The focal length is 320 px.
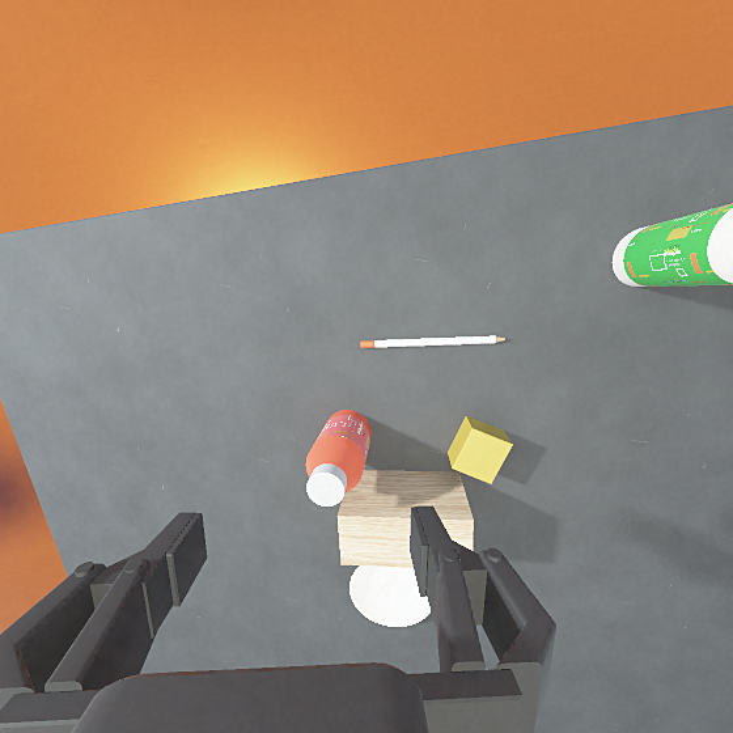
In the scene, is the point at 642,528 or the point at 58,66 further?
the point at 58,66

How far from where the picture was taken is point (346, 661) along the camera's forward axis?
1.406 ft

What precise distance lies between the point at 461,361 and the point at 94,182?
137.9 cm

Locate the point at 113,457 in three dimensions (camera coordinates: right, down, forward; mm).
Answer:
(-314, 113, 397)

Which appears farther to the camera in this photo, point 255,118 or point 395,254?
point 255,118

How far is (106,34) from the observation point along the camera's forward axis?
3.141ft

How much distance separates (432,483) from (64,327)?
44.3 cm

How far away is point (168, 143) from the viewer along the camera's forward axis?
3.304 ft

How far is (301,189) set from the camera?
302mm

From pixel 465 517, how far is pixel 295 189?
336mm

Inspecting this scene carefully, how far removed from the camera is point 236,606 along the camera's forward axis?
1.407 ft

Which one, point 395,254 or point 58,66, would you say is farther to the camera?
point 58,66

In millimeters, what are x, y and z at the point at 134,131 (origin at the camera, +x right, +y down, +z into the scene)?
(-733, -741, 1011)

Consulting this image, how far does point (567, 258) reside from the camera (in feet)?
0.949

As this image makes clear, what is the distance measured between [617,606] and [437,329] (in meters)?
0.379

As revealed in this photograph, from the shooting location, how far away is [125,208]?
106.9 cm

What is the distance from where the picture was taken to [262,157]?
98.5 centimetres
